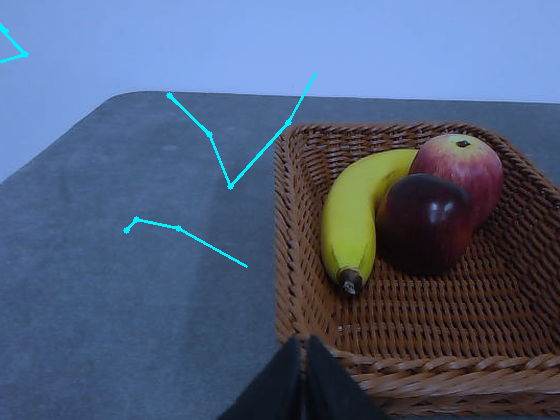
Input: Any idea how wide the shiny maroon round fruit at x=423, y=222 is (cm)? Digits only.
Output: 6.1
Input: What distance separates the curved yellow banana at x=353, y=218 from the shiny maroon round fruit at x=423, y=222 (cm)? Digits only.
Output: 4.5
